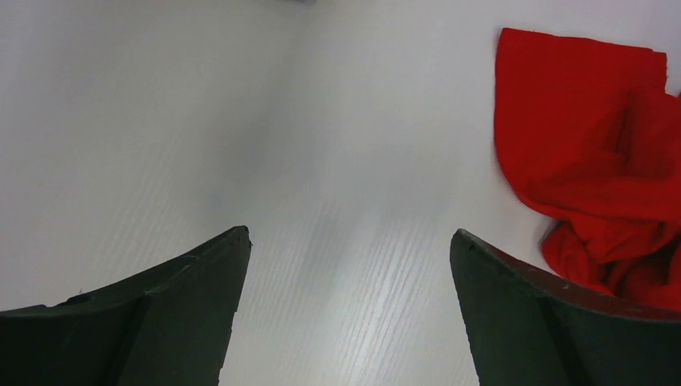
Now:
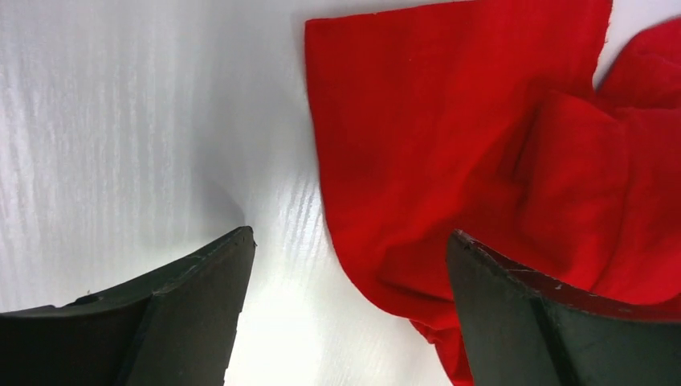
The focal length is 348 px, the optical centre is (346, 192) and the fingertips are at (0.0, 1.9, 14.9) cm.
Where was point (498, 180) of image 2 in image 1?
[606, 150]
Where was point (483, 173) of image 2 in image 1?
[594, 141]
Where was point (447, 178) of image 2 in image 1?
[571, 137]
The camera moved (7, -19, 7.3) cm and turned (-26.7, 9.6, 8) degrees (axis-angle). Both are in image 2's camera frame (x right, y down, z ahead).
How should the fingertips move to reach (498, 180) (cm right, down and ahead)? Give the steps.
In image 1: (606, 150)
Lens distortion: small
Corrected for the turn = (606, 150) rotated by (26.7, -9.6, -8) degrees = (545, -61)
Disparity in y = -61 - 180 = -241 px
Pixels from centre = -61 - 192 = -253 px
Depth = (focal length × move down - pixels from centre × move ahead) / disparity = (348 × (-19) - (-253) × 7.3) / (-241) = (-6612 - (-1846.9)) / (-241) = -4765.1 / (-241) = 19.8 cm
Right of the camera = (x - centre x) × depth / focal length = (498 - 346) × 19.8 / 348 = 8.6 cm
Down from the camera = (y - centre y) × depth / focal length = (180 - 192) × 19.8 / 348 = -0.7 cm
From the fingertips = (right, down, depth) - fingertips = (8.6, -0.7, 19.8) - (0.0, 1.9, 14.9) = (8.6, -2.6, 4.9) cm
If I closed now, would that point be between the fingertips? no
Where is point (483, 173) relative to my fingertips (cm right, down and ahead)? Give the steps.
In image 1: (594, 141)
Lens distortion: small
Corrected for the turn = (594, 141) rotated by (26.7, -9.6, -8) degrees = (535, -72)
Disparity in y = -72 - 173 = -245 px
Pixels from centre = -72 - 192 = -264 px
Depth = (focal length × move down - pixels from centre × move ahead) / disparity = (348 × (-19) - (-264) × 7.3) / (-245) = (-6612 - (-1927.2)) / (-245) = -4684.8 / (-245) = 19.1 cm
Right of the camera = (x - centre x) × depth / focal length = (483 - 346) × 19.1 / 348 = 7.5 cm
Down from the camera = (y - centre y) × depth / focal length = (173 - 192) × 19.1 / 348 = -1.0 cm
From the fingertips = (right, down, depth) - fingertips = (7.5, -1.0, 19.1) - (0.0, 1.9, 14.9) = (7.5, -2.9, 4.2) cm
If I closed now, would that point be between the fingertips? no
